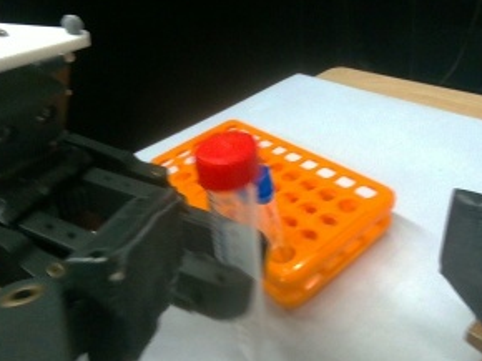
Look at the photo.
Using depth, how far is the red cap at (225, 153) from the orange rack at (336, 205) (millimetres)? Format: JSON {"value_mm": 192}
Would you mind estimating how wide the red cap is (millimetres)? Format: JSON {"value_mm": 18}
